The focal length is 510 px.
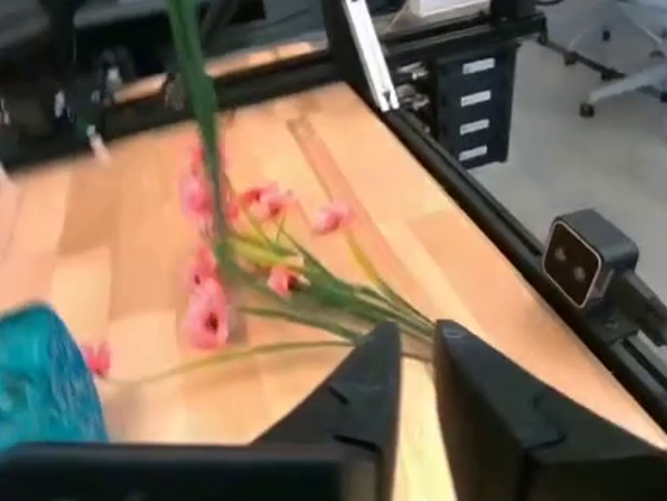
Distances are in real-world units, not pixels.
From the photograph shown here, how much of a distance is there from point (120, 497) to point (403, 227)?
1.233ft

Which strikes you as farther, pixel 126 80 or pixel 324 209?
pixel 126 80

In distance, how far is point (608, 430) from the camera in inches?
2.33

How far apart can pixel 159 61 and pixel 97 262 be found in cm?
52.6

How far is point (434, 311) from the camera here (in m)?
0.33

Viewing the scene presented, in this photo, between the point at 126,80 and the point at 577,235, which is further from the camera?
the point at 126,80

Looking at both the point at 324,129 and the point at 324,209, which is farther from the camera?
the point at 324,129

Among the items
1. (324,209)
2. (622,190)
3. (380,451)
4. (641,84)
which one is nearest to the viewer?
(380,451)

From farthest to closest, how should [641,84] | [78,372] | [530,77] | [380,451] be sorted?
[530,77] → [641,84] → [78,372] → [380,451]

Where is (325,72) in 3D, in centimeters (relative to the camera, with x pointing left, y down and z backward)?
(0.9, -22.2, -63.2)

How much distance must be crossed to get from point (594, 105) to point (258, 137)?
6.560ft

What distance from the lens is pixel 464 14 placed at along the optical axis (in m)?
0.69

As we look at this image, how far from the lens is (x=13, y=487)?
0.122ft

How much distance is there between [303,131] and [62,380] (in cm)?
38.1

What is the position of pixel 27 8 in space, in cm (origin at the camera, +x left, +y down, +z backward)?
(29.9, -23.6, -50.4)

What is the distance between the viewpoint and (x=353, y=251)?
1.279 feet

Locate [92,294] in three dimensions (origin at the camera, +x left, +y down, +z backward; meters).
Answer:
(0.186, 0.034, -0.396)

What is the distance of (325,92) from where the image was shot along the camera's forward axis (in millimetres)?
622

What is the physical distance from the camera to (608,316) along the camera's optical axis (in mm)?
296

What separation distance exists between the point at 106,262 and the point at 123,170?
0.15 metres

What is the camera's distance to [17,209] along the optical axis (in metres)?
0.51

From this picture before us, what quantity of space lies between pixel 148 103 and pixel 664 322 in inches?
22.23

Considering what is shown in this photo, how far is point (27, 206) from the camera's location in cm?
51.3
